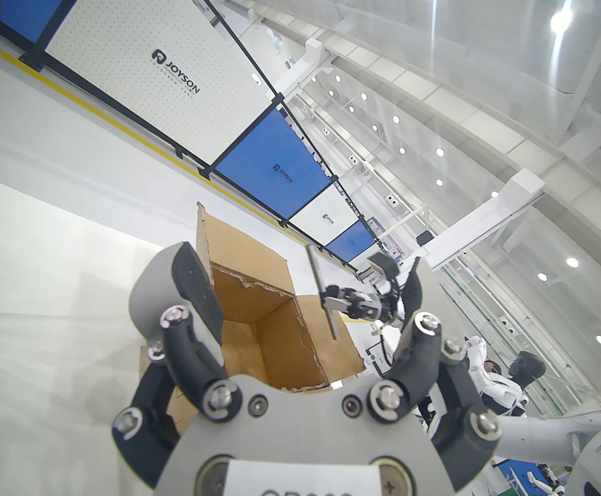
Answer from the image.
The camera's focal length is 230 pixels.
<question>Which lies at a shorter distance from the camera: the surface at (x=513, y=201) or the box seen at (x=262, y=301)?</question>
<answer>In the comparison between the surface at (x=513, y=201) and the box seen at (x=262, y=301), the closer to the camera is the box seen at (x=262, y=301).</answer>
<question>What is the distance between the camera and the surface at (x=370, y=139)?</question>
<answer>Measured from the camera, the surface at (x=370, y=139) is 901cm away.</answer>
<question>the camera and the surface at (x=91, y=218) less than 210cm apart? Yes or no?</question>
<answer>yes</answer>
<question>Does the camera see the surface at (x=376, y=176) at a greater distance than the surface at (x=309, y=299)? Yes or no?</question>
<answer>yes</answer>
